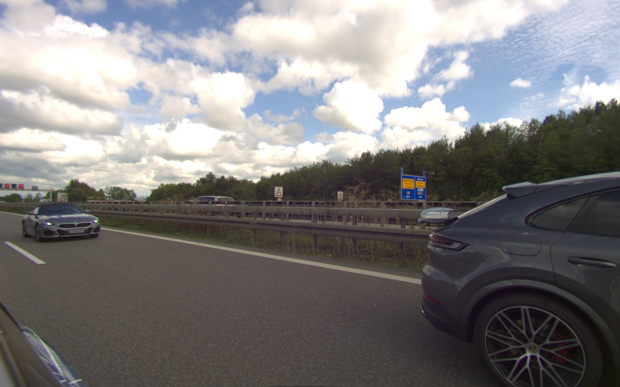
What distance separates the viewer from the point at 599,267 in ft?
6.79

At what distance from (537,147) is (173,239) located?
64.6 metres

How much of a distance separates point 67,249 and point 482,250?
11099mm

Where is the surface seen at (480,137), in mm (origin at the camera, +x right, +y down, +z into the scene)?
(36473, -11078, 66949)

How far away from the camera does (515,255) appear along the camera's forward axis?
7.63ft

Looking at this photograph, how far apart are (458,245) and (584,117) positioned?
72609 millimetres

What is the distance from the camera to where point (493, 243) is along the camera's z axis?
2.44 meters

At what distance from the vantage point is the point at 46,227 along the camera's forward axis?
13.1 meters

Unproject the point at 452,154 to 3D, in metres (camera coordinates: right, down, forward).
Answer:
(29.88, -7.37, 65.20)

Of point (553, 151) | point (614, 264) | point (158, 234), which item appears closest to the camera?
point (614, 264)

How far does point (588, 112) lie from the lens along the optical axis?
55648 mm

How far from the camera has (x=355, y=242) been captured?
942cm

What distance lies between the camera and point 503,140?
6061 centimetres

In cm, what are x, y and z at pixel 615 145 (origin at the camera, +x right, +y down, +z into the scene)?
(4101, -606, 4251)

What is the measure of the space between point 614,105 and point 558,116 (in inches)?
297

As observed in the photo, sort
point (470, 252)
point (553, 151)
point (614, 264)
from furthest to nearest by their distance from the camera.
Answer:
point (553, 151), point (470, 252), point (614, 264)

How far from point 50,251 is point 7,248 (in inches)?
74.5

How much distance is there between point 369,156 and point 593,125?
135 ft

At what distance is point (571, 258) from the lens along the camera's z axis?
2129 mm

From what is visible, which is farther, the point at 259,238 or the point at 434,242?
the point at 259,238

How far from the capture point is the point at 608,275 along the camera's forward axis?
2.02 m

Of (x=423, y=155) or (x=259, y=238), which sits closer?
(x=259, y=238)
